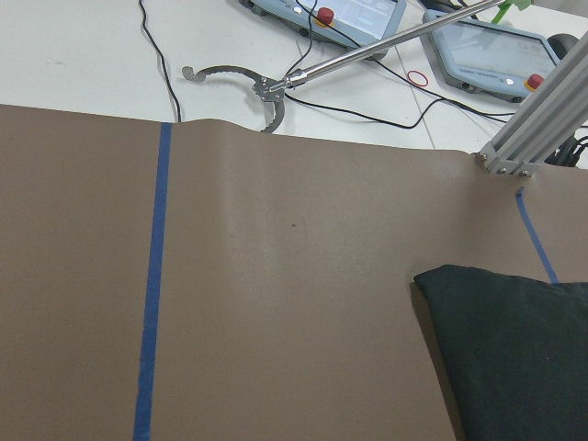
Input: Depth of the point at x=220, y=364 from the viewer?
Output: It's roughly 31.4 cm from the lens.
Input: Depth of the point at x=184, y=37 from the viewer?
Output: It's roughly 68.5 cm from the lens.
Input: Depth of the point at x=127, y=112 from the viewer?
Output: It's roughly 56.9 cm from the lens.
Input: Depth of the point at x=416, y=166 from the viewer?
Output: It's roughly 48.8 cm from the lens.
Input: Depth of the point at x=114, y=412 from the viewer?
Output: It's roughly 28.0 cm from the lens.
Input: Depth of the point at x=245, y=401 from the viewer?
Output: It's roughly 30.4 cm from the lens.
